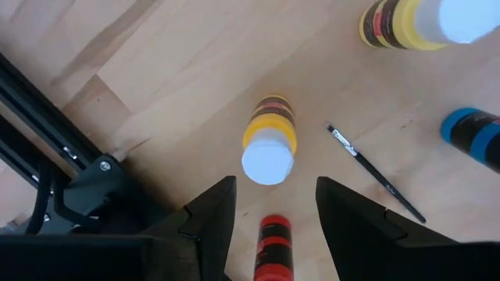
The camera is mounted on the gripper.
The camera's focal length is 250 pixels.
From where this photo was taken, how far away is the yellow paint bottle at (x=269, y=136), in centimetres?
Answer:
13.4 centimetres.
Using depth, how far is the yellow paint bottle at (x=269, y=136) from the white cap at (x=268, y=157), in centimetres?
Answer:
1.1 centimetres.
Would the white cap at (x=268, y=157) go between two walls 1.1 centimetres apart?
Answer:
No.
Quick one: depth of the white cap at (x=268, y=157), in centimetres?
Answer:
13.2 centimetres.
